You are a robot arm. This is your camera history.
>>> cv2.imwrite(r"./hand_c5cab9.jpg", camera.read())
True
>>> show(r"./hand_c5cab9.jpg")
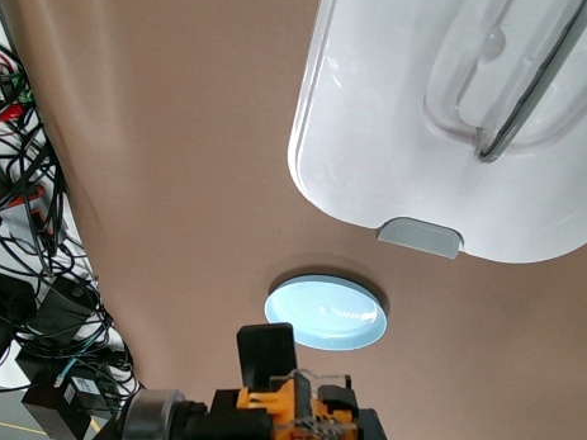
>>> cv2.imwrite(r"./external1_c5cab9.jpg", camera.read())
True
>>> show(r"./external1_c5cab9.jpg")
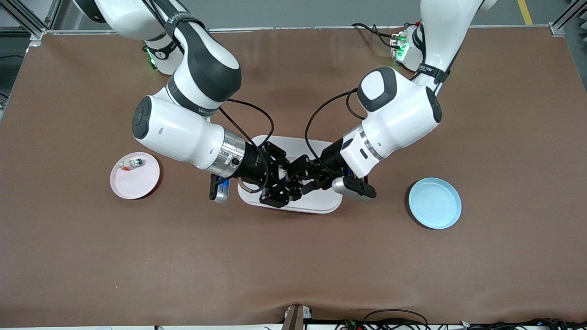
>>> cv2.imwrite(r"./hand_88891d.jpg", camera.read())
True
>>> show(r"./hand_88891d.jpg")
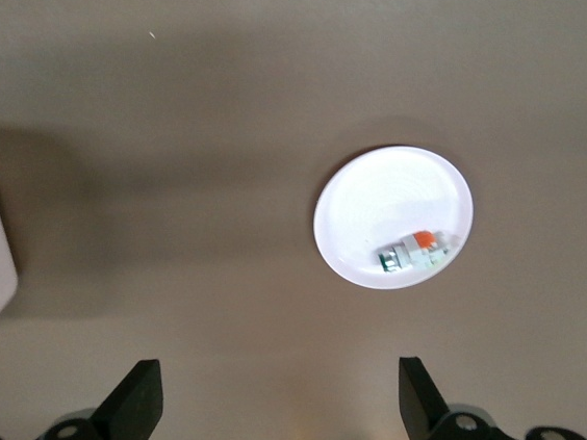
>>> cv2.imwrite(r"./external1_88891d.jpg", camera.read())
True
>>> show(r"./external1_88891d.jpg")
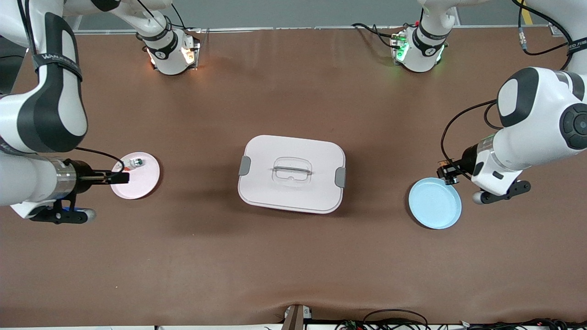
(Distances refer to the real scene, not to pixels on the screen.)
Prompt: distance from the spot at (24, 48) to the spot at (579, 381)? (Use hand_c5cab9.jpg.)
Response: 89.8cm.

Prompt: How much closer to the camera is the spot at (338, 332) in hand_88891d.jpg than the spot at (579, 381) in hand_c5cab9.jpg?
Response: 22.0cm.

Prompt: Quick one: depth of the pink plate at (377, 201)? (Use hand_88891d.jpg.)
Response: 46.8cm.

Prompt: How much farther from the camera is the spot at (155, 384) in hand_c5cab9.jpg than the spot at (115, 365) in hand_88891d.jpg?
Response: 48.3cm.

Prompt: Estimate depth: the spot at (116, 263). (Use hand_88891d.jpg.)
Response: 50.8cm.

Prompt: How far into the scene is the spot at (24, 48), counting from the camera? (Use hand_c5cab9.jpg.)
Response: 50.7cm.

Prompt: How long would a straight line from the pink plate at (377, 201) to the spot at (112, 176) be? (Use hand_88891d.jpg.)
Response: 30.3cm.

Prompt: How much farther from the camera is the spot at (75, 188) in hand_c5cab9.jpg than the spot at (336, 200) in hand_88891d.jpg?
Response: 17.9cm.

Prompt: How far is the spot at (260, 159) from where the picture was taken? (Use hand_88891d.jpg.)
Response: 44.9cm.

